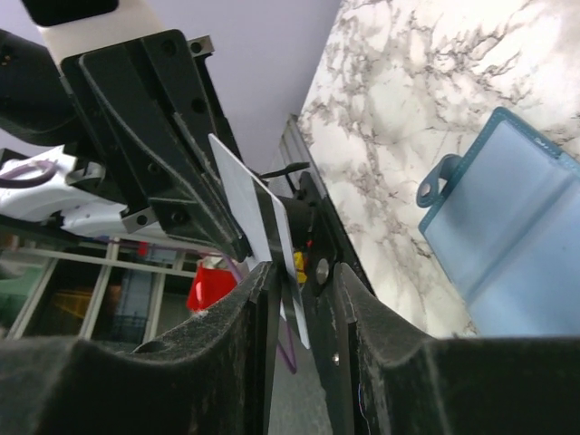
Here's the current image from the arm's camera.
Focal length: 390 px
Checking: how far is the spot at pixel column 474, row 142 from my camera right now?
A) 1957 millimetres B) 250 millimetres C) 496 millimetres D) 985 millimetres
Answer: B
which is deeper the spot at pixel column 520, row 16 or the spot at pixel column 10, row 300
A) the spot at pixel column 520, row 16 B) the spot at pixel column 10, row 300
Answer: B
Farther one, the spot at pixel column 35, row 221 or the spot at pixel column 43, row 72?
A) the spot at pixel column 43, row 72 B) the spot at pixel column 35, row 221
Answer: B
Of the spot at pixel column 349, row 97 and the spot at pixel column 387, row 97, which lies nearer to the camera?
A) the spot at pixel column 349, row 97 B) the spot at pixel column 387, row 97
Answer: B
